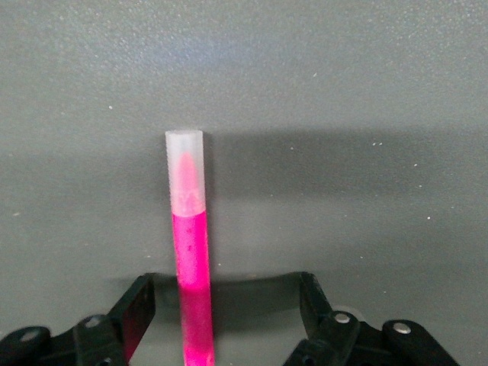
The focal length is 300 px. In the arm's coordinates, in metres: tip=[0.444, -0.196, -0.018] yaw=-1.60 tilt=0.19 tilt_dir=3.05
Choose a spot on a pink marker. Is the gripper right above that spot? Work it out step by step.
Pink marker: pixel (184, 144)
Spot straight below the gripper: (227, 298)
Gap right in the image ≈ -0.014 m
Gap up in the image ≈ 0.088 m
Image right, in the arm's axes = (cos(yaw), sin(yaw)) = (cos(-1.60), sin(-1.60)) = (-0.029, -1.000)
Image up, in the arm's axes = (-sin(yaw), cos(yaw)) = (1.000, -0.029)
Move = gap right × image right + gap up × image up = -0.014 × (-0.029, -1.000) + 0.088 × (1.000, -0.029) = (0.088, 0.011) m
Target = tip + move = (0.444, -0.196) + (0.088, 0.011) = (0.532, -0.185) m
Distance to move = √(0.088² + 0.011²) = 0.089 m
Lined up (within 0.02 m)? 0.089 ≥ 0.02, so no
